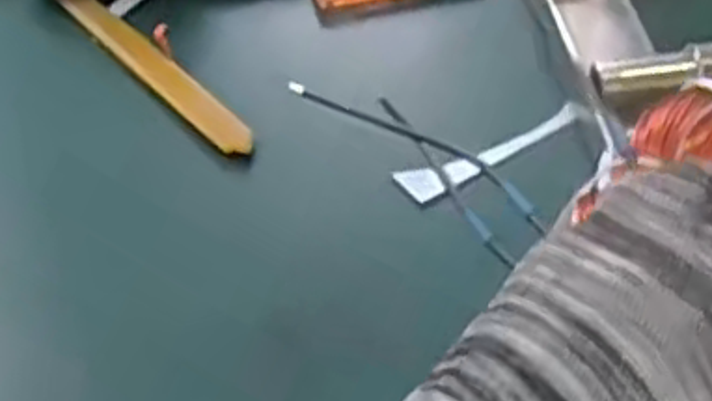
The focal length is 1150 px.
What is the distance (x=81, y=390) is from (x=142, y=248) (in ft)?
0.233

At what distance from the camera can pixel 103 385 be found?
1.590ft

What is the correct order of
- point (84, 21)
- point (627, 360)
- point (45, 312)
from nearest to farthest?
point (627, 360) < point (45, 312) < point (84, 21)

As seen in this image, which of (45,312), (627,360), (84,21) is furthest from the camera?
(84,21)

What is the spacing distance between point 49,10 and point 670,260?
0.443 metres

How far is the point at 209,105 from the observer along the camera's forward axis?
51.2 centimetres

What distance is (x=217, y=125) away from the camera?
503 millimetres

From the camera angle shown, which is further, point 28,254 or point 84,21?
point 84,21

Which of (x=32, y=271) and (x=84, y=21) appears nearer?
(x=32, y=271)

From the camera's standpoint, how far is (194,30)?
568mm

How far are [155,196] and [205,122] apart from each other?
0.140 ft

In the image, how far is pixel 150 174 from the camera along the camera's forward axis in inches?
20.62

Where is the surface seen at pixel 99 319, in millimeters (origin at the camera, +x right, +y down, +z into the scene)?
(-109, 51, 499)

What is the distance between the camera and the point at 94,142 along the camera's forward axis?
0.534 meters

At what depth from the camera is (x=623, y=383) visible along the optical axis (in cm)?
18.7

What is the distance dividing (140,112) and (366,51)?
0.112 metres

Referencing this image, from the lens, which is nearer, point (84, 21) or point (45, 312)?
point (45, 312)

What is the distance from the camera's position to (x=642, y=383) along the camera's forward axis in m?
0.186

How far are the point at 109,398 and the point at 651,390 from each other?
13.40 inches

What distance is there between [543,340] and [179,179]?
13.49 inches

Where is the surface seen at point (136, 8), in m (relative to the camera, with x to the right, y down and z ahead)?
(-0.106, -0.093, 0.571)

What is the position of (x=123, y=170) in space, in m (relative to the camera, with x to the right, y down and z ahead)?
(-0.104, -0.013, 0.526)

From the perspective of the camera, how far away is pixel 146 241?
517 millimetres
